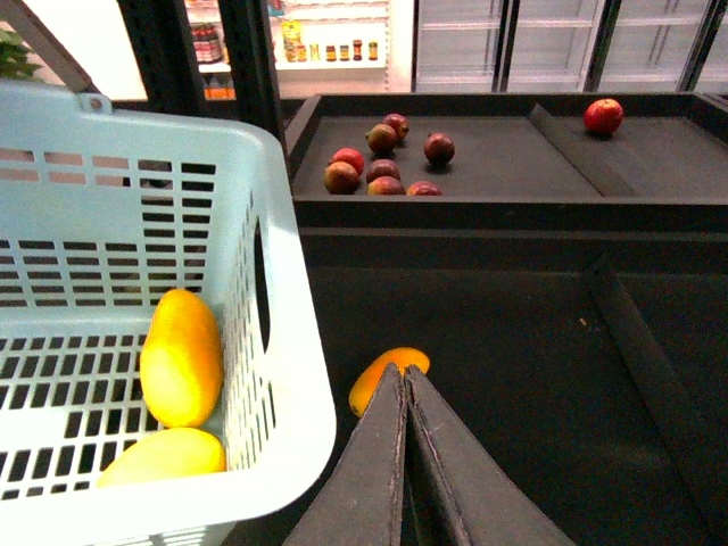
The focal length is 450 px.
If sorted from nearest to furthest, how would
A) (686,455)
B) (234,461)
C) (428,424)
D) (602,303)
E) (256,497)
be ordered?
(428,424)
(256,497)
(234,461)
(686,455)
(602,303)

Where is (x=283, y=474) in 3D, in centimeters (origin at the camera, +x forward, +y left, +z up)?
(16.1, 2.9, -7.0)

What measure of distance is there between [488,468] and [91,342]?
0.431 m

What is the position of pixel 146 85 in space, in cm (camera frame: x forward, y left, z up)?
(72.3, 35.2, 31.1)

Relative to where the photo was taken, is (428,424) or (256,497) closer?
(428,424)

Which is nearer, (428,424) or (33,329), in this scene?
(428,424)

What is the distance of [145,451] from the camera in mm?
290

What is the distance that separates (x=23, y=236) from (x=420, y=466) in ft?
1.259

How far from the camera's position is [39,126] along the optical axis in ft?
1.001

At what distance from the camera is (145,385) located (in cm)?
33.3

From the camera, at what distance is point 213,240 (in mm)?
384

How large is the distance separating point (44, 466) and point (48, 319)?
130 millimetres

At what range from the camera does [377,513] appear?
2.37 inches

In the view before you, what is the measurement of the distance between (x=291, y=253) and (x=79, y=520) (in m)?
0.155

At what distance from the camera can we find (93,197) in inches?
13.41

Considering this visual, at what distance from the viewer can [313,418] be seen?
18.1 cm

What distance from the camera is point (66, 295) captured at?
38.5 centimetres
